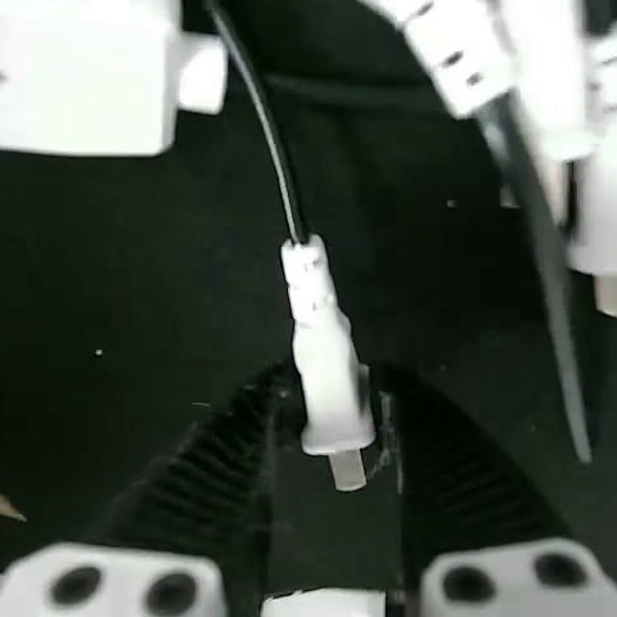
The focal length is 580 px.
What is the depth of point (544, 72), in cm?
8.3
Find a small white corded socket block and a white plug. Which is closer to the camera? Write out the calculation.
Small white corded socket block: pixel (75, 77), depth ≈ 8.6 cm
White plug: pixel (338, 431), depth ≈ 11.9 cm
Depths: 8.6 < 11.9
Answer: small white corded socket block
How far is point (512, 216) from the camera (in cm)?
12.3
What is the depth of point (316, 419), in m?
0.119
